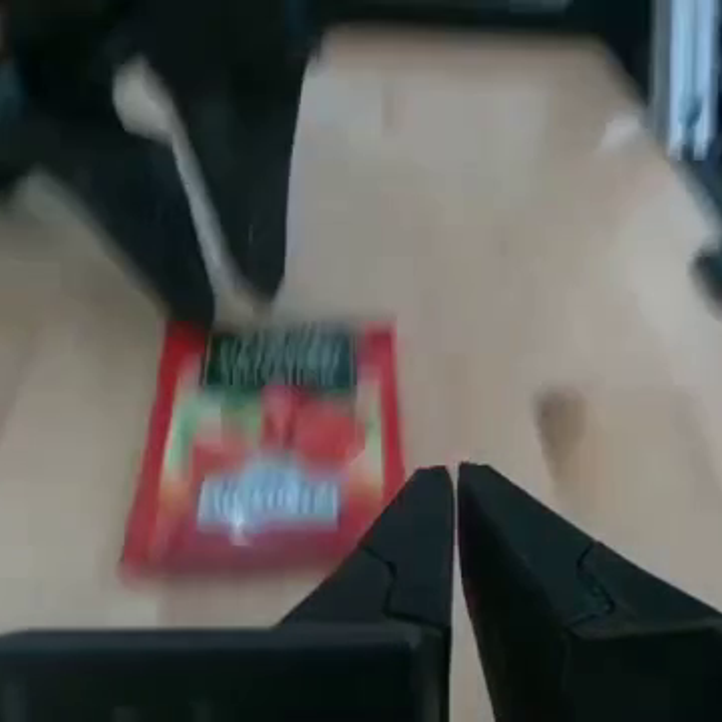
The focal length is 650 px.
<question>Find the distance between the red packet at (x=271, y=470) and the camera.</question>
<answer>16.0 centimetres</answer>
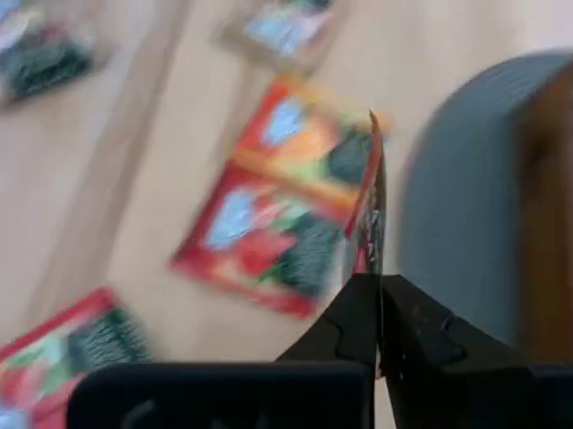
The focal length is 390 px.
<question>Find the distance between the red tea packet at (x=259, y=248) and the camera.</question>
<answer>19.7 centimetres</answer>
